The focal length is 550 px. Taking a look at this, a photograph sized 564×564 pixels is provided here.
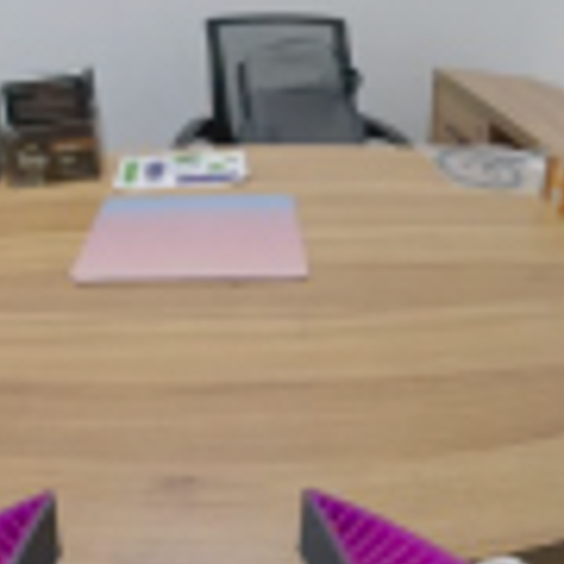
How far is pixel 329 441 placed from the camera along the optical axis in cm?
40.6

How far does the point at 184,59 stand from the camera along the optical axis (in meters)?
1.979

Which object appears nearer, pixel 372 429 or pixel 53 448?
pixel 53 448

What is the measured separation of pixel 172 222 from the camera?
696 millimetres

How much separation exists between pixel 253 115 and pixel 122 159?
653 millimetres

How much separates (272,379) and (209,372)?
0.054 m

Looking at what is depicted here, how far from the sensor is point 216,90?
5.132ft

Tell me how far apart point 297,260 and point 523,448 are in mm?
329

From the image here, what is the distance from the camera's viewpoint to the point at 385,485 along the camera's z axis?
0.373 metres

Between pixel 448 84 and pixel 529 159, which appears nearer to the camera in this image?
pixel 529 159

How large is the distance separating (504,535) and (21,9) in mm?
2225

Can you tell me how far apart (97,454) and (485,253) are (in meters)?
0.507

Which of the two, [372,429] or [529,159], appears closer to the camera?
[372,429]

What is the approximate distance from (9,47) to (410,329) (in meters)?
2.032

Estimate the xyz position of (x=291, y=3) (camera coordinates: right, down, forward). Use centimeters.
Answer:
(8.0, -105.1, 190.1)

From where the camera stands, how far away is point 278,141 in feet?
4.811

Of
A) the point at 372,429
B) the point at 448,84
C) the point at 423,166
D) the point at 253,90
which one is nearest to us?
the point at 372,429

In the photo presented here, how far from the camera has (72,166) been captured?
802mm

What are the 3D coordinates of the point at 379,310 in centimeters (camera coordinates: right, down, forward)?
(10.0, 2.8, 55.1)

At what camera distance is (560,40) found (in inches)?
68.82

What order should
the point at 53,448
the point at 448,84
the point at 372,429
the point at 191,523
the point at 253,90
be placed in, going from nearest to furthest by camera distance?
the point at 191,523, the point at 53,448, the point at 372,429, the point at 253,90, the point at 448,84

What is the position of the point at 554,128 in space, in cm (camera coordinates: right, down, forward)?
(68.2, -36.1, 117.5)

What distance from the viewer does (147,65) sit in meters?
1.975
